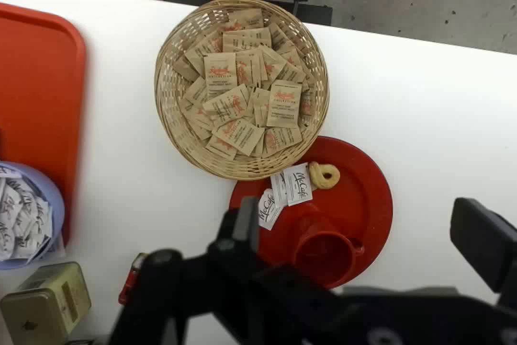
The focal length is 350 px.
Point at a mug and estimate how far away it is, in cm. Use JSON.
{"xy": [325, 254], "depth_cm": 53.0}
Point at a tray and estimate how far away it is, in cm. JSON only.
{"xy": [33, 71], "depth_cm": 46.6}
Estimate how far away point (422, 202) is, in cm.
56.5
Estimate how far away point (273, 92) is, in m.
0.437
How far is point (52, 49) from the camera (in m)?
0.461
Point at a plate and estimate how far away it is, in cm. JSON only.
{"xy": [370, 191], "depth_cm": 52.9}
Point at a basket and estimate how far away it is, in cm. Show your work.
Position in the image: (169, 121)
Edge pixels: (154, 90), (329, 90)
Apparent span = 329 - 154 = 175 px
Physical span: about 20.5 cm
Depth = focal length * physical span / apparent span = 350 * 20.5 / 175 = 41.0 cm
